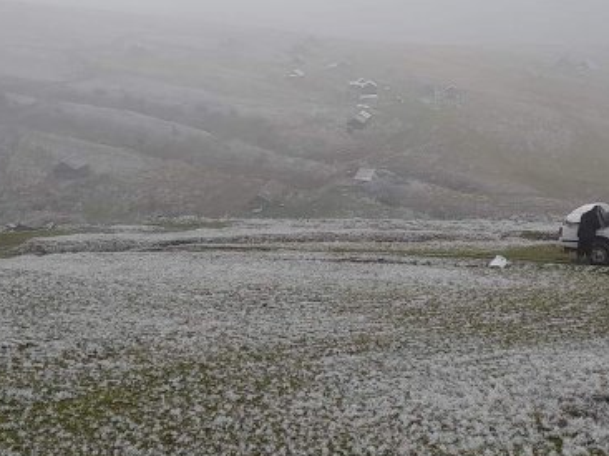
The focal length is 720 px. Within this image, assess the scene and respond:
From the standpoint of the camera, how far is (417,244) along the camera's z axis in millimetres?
40251

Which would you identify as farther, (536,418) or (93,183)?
(93,183)

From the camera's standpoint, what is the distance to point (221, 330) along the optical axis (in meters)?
19.3

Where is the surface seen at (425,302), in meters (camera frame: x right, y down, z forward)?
(3.82, 2.31, 22.69)

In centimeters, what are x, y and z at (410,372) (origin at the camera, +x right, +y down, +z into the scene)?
(232, 311, 1581)

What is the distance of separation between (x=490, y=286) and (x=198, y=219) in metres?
40.3

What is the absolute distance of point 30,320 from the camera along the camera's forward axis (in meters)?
20.2

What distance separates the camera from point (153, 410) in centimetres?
1390

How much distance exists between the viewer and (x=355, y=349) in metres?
17.6

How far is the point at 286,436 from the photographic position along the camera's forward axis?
1275cm

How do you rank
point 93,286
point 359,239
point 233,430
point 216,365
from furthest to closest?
point 359,239, point 93,286, point 216,365, point 233,430

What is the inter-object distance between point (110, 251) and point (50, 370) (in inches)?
917

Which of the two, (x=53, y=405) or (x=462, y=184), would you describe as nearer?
(x=53, y=405)

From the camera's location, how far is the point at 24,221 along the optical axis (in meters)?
69.5

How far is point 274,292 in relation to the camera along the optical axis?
961 inches

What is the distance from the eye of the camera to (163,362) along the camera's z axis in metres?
16.6

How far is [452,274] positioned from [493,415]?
47.1 ft

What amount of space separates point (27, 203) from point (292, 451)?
2796 inches

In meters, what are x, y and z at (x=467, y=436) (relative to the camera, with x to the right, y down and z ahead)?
(2.84, 3.61, 12.69)

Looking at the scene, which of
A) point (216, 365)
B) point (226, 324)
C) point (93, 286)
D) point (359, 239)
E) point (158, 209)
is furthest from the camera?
point (158, 209)

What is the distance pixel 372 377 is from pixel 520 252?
69.9ft

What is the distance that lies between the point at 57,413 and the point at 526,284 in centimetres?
1667

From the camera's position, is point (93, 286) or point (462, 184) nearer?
point (93, 286)
